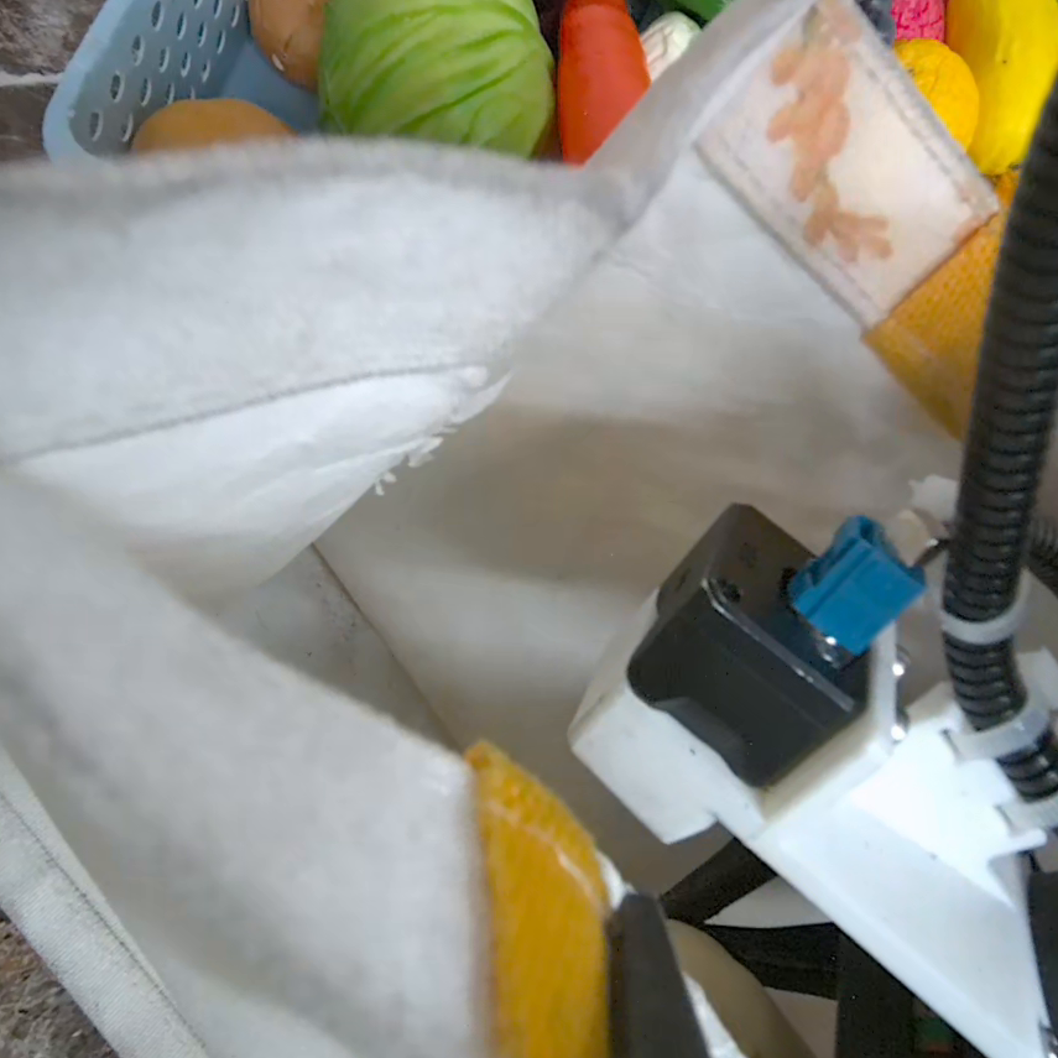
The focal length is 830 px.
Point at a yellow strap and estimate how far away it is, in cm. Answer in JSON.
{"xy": [551, 905], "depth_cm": 8.0}
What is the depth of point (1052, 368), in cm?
8.7
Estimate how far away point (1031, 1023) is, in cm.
13.2
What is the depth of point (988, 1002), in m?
0.130
